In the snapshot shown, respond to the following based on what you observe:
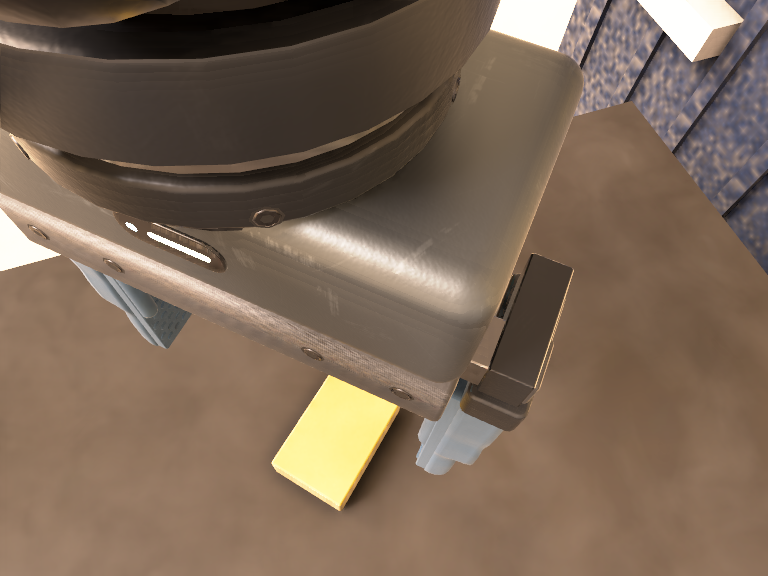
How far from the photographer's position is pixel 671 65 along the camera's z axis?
511 mm

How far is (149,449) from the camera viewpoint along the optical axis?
269 millimetres

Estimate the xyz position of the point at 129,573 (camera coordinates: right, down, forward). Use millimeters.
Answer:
(-108, 122, 245)

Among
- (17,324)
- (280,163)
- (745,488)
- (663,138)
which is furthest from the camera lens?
(663,138)

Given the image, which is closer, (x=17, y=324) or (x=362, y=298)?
(x=362, y=298)

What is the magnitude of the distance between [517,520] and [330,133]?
250 mm

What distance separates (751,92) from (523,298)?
450 millimetres

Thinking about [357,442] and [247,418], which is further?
[247,418]

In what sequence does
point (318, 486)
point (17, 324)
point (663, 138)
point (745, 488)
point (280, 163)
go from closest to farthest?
point (280, 163) < point (318, 486) < point (745, 488) < point (17, 324) < point (663, 138)

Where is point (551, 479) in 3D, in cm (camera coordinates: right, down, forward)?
(7.9, 9.1, 27.2)

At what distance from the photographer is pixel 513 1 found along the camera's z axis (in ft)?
3.37

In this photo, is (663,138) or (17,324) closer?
(17,324)

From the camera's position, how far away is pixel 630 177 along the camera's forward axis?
362 millimetres

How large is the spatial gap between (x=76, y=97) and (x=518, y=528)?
263mm

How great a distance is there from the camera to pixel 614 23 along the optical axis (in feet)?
1.84

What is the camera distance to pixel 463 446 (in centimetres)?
14.7

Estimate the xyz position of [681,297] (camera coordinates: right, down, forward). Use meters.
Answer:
(0.167, 0.005, 0.323)

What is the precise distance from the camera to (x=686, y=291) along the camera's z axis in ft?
1.06

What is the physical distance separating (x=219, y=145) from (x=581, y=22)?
65.4cm

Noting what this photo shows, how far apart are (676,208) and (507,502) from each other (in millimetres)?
210

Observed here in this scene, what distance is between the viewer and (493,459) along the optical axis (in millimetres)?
275

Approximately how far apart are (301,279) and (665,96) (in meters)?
0.55

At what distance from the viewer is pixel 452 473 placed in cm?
27.1
